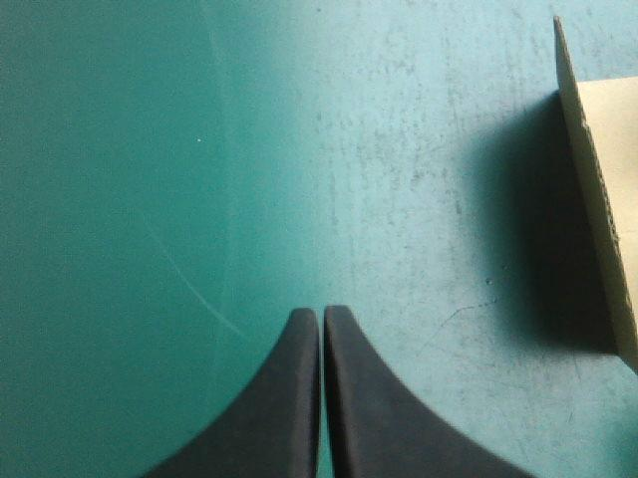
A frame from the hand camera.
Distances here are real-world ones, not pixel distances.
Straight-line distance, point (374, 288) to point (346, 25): 183 millimetres.
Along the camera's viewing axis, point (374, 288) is 304 millimetres out.
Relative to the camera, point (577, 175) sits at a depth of 318 millimetres.
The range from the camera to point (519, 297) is 302 millimetres.
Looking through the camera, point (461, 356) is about 295 millimetres away.
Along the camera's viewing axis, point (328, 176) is 321 millimetres out.
